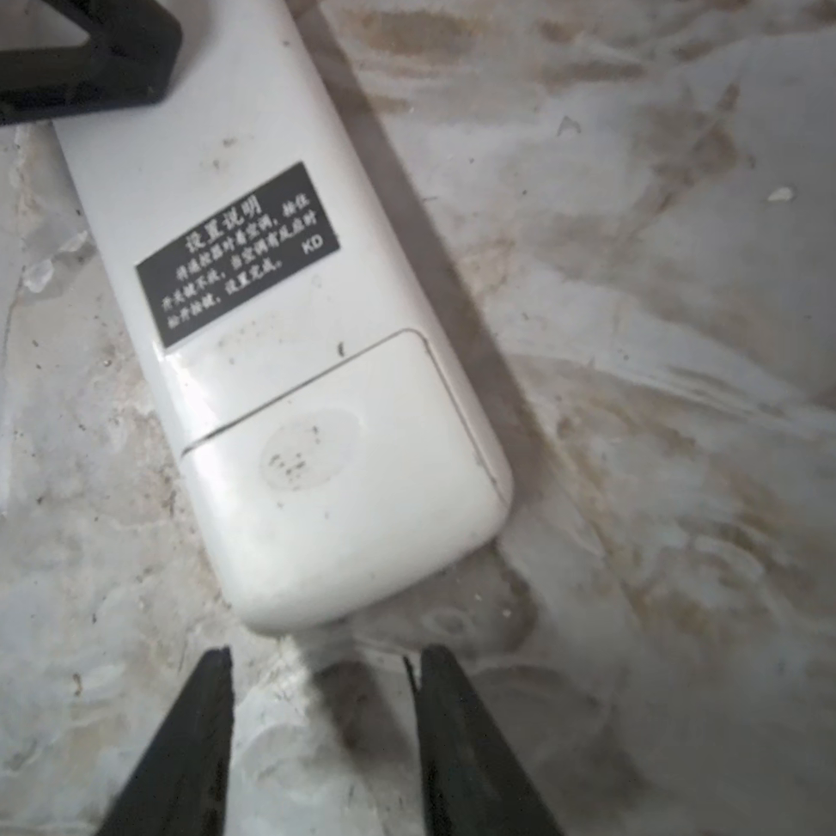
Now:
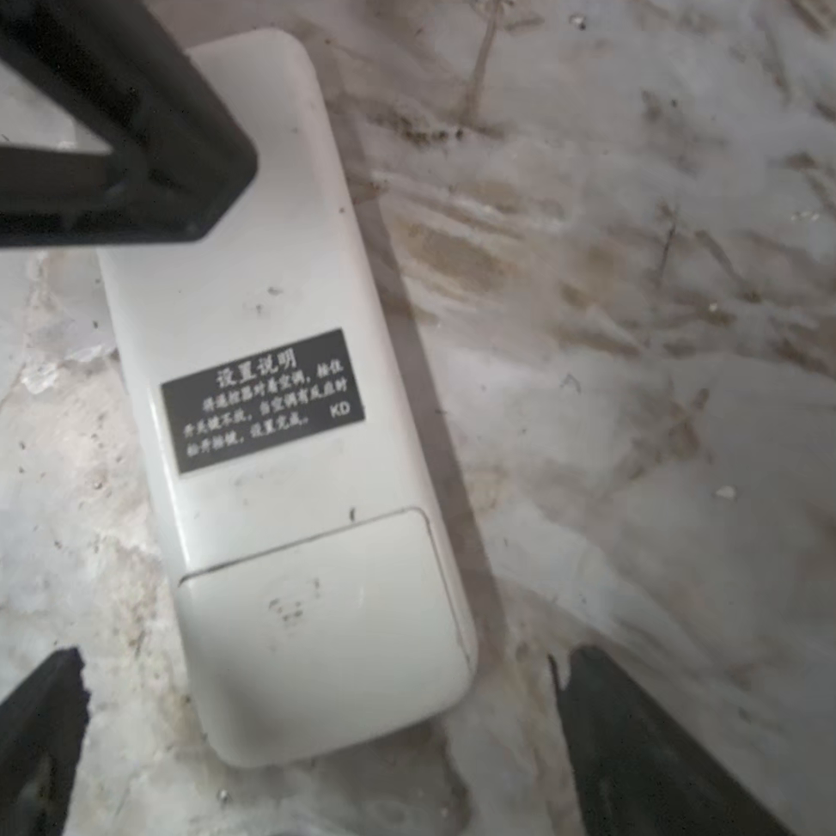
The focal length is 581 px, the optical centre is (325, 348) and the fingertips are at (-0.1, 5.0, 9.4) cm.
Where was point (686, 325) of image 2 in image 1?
[695, 21]
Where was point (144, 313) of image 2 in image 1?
[111, 198]
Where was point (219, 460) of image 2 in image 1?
[200, 326]
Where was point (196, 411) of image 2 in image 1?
[171, 283]
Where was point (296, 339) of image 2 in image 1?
[257, 185]
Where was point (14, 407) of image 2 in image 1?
[22, 310]
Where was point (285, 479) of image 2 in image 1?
[267, 329]
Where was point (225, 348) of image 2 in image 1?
[189, 213]
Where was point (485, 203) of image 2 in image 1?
out of view
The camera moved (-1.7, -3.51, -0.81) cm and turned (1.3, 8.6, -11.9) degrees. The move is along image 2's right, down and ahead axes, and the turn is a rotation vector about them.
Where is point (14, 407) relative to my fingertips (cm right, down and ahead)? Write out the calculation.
Match in image 1: (22, 310)
Lens distortion: small
With the camera's turn undone = (22, 310) rotated by (-1.3, -8.6, 11.9) degrees = (-83, 243)
Disparity in y = 243 − 407 = -164 px
Pixels from centre = 243 − 348 = -105 px
Depth = (focal length × move down − pixels from centre × move ahead) ÷ disparity = (581 × (-3.51) − (-105) × (-0.81)) ÷ (-164) = (-2039.31 − 85.05) ÷ (-164) = -2124.36 ÷ (-164) = 13.0 cm
Right of the camera = (x − centre x) × depth ÷ focal length = (14 − 325) × 13.0 ÷ 581 = -7.0 cm
Down from the camera = (y − centre y) × depth ÷ focal length = (407 − 348) × 13.0 ÷ 581 = 1.3 cm
From the fingertips = (right, down, depth) − fingertips = (-7.0, 1.3, 13.0) − (-0.1, 5.0, 9.4) = (-6.9, -3.7, 3.6) cm
Is that point where the fingertips would close? no
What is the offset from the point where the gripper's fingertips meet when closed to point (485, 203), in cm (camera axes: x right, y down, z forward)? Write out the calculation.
Match in image 1: out of view, so can't triangulate
Depth by eye ≈ 13.2 cm
Right of the camera ≈ 3.7 cm
Down from the camera ≈ -3.1 cm
From the fingertips = (right, down, depth) − fingertips = (3.7, -3.1, 13.2) − (-0.1, 5.0, 9.4) = (3.8, -8.1, 3.8) cm
Is that point where the fingertips would close? no
